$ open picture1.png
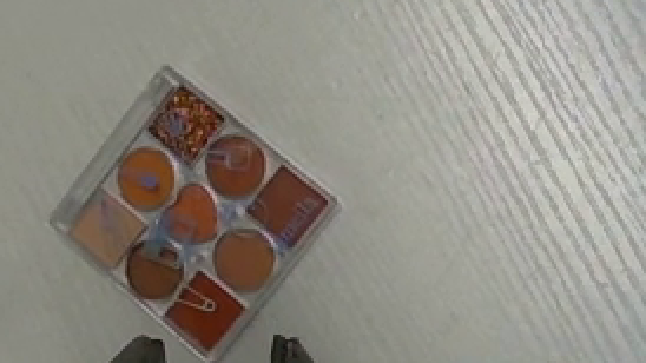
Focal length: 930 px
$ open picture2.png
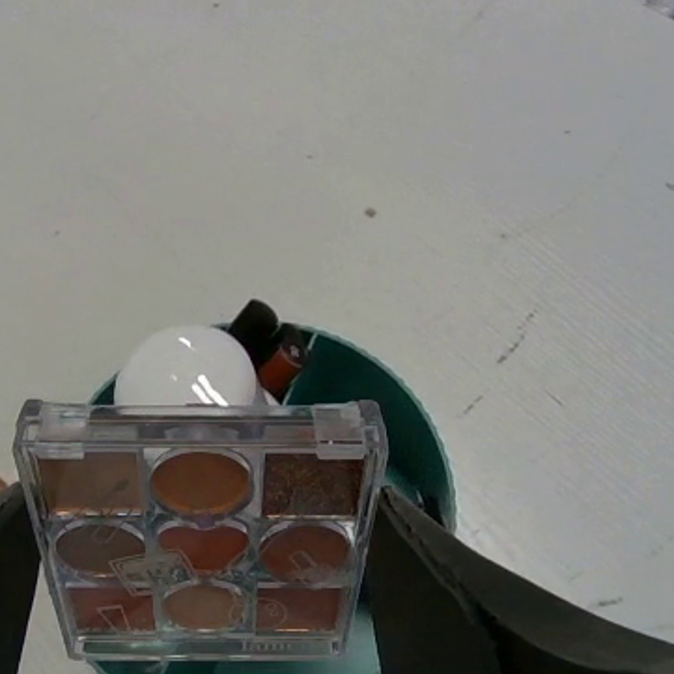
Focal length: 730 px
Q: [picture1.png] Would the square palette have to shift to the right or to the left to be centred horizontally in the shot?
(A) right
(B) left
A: A
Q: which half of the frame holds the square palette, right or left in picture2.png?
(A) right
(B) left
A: B
